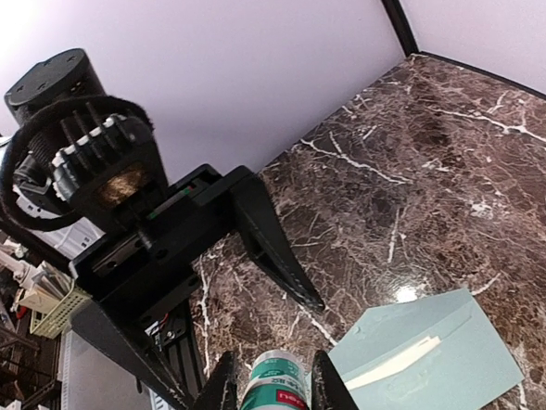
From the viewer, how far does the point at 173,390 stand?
0.419 feet

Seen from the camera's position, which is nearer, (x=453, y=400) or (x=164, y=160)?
(x=453, y=400)

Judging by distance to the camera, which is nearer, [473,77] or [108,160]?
[108,160]

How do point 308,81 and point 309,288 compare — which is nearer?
point 309,288

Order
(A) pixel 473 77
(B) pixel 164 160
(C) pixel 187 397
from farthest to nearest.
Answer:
(B) pixel 164 160 → (A) pixel 473 77 → (C) pixel 187 397

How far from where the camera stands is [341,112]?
64.8 cm

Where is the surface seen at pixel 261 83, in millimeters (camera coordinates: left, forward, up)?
(23, 621, 250)

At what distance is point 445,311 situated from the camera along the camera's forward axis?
30.6 cm

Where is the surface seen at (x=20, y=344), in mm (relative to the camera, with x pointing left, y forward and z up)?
(2635, 2375, -1463)

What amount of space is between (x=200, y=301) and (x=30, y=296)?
58.8 cm

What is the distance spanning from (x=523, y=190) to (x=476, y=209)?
2.87 inches

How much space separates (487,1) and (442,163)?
0.987 ft

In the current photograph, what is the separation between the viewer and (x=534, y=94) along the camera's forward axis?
384 mm

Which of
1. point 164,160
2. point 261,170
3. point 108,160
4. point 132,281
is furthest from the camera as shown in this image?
point 261,170

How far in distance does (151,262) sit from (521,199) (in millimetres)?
417

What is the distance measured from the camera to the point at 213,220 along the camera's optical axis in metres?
0.17

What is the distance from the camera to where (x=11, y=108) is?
0.15 meters

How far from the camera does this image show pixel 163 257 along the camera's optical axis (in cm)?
16.1

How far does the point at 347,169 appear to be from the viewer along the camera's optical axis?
0.54 m

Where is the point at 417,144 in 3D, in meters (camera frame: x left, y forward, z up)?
(-0.236, 0.478, 0.099)

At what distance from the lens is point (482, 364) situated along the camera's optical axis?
248 mm

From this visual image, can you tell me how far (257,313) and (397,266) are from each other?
21.5 cm

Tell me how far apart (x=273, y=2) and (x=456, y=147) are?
16.96 inches
